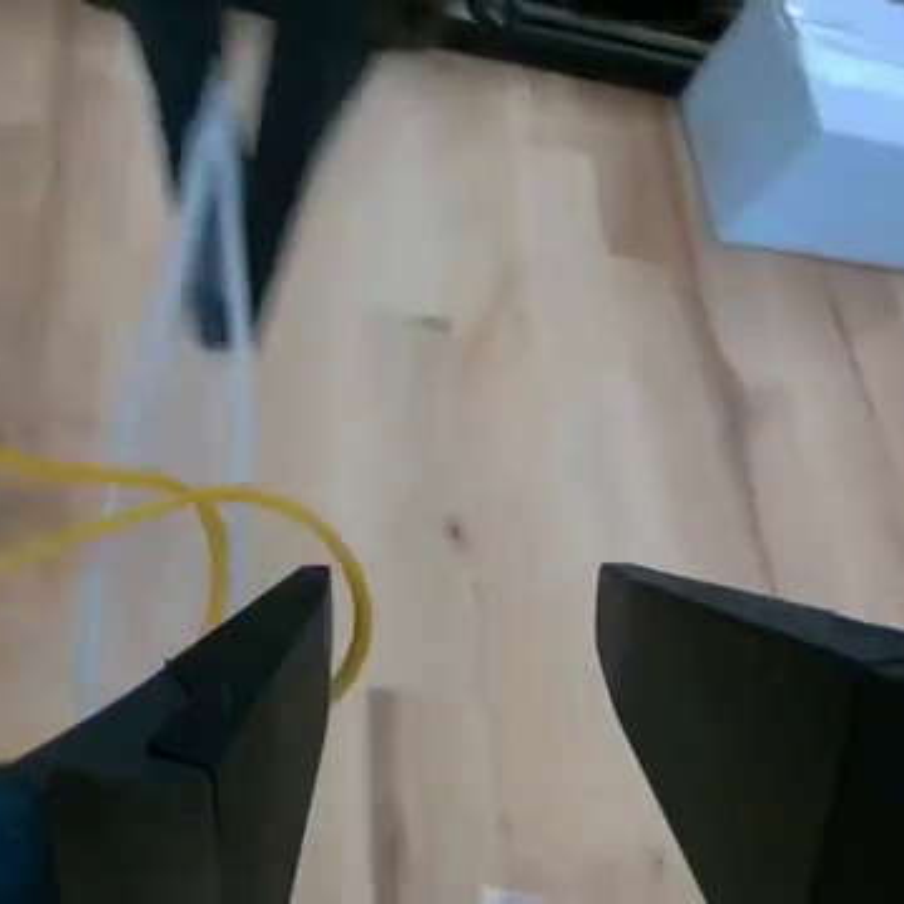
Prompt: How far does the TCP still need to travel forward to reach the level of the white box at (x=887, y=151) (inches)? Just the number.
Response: 11.7

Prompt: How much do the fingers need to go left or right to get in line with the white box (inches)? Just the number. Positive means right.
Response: 8.6

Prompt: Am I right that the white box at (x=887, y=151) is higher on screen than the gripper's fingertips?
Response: yes

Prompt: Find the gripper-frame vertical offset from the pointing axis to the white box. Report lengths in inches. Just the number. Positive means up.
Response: 2.3

